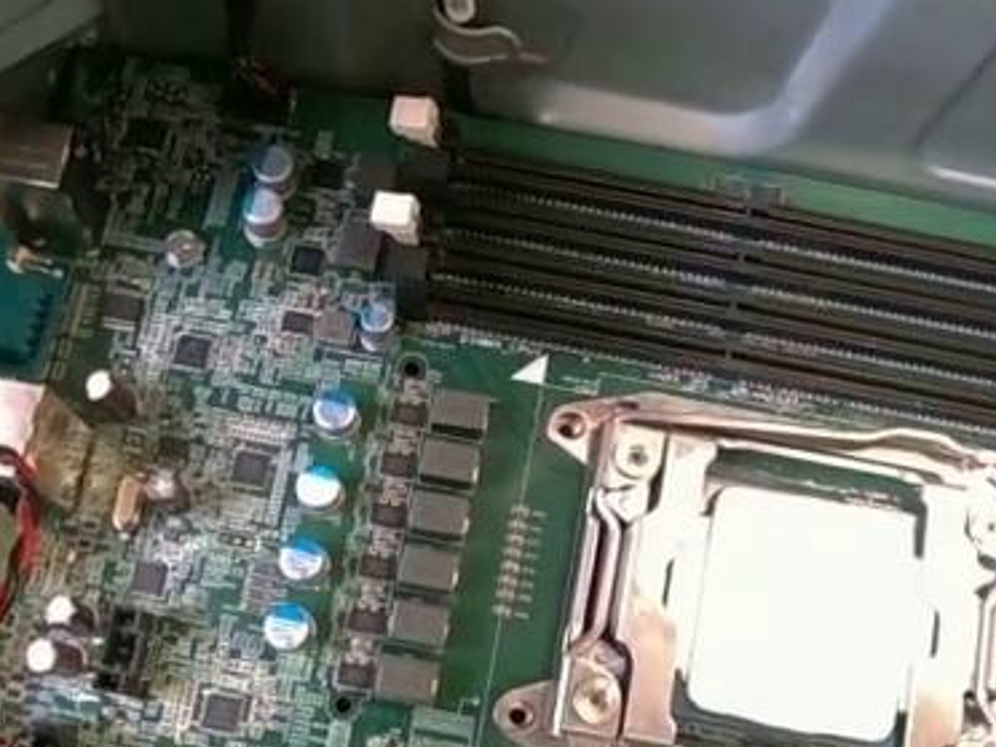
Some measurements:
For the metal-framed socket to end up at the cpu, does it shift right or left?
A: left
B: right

B

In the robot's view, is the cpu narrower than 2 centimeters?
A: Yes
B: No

B

